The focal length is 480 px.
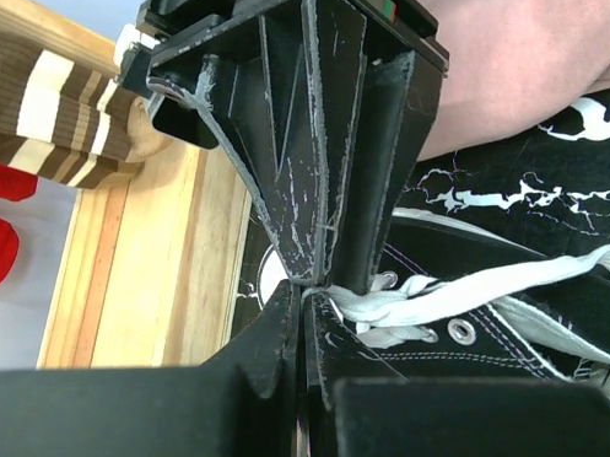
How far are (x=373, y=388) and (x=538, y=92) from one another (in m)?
0.20

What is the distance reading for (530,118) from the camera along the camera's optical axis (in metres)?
0.21

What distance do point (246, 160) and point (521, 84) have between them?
0.13 meters

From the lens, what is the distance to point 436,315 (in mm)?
140

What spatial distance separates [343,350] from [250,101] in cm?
10.3

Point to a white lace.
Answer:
[374, 301]

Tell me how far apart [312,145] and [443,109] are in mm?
120

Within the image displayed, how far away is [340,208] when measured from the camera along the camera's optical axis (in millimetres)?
132

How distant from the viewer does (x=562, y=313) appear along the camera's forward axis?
5.54 inches

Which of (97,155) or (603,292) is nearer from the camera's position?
(603,292)

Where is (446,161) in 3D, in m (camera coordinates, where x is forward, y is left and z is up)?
(0.246, -0.073, 0.035)

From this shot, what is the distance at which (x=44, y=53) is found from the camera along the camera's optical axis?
1.220 ft

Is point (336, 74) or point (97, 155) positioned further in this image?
point (97, 155)

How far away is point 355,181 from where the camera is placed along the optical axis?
149 millimetres

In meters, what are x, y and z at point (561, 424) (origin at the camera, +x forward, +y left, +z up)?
(0.032, -0.017, -0.013)

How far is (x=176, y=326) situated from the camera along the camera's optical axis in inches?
12.29

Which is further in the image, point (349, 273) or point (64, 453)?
point (349, 273)

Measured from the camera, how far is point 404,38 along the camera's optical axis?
147 mm
